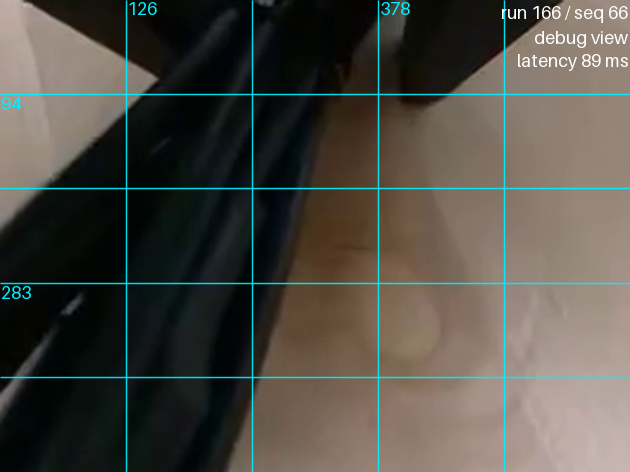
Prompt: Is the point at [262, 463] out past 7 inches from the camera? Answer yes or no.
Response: No

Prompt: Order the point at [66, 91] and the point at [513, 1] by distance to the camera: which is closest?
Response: The point at [513, 1]

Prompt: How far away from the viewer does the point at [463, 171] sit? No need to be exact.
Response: ~4 inches

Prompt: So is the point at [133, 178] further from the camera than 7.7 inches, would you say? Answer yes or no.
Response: No

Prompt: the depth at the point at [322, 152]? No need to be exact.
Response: ~4 inches

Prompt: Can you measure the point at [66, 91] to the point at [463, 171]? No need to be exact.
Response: ~2 inches

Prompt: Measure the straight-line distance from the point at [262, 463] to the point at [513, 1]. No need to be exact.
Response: ~2 inches

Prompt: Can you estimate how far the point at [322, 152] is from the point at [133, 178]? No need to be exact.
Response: ~1 inch

